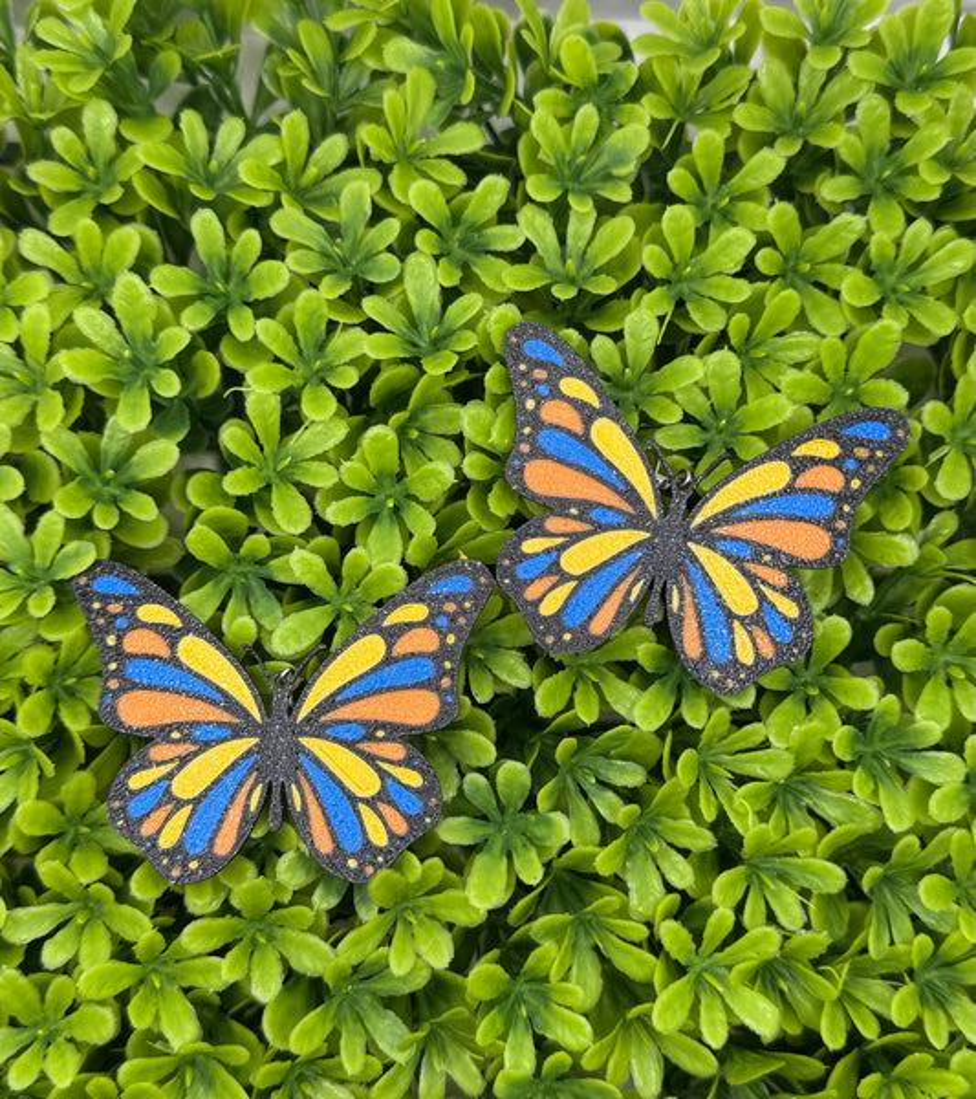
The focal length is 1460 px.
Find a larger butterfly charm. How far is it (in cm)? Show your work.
Position in the image: (284, 740)
Endpoints: (108, 726), (456, 711)
Span in pixels = sqrt((456 - 108)**2 + (726 - 711)**2) = 348 px
Real span ~ 4.6 cm
Distance = focal length * real span / span in pixels = 1460 * 4.6 / 348 = 19.3 cm
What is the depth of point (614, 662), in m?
0.210
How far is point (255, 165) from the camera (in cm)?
20.1
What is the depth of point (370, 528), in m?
0.203
